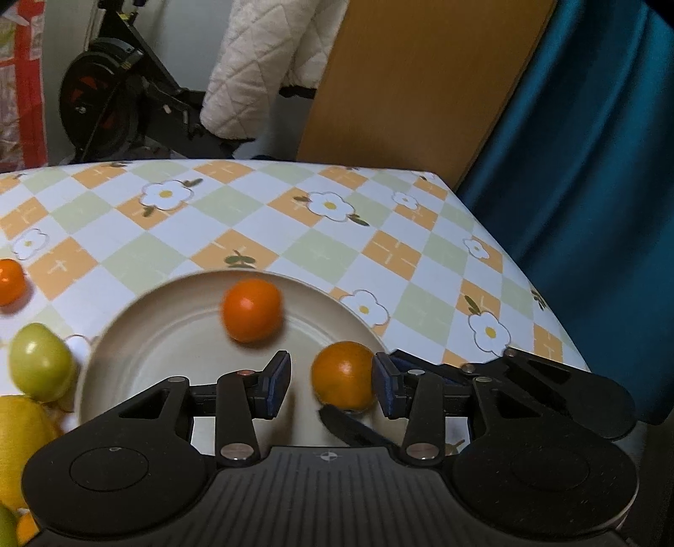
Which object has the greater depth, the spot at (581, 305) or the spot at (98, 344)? the spot at (581, 305)
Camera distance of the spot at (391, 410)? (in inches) 4.1 inches
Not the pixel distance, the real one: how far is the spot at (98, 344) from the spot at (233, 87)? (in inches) 24.3 inches
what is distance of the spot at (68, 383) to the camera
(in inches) 5.0 inches
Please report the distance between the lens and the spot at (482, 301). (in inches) 12.3 inches
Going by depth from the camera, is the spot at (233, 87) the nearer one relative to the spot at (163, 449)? no
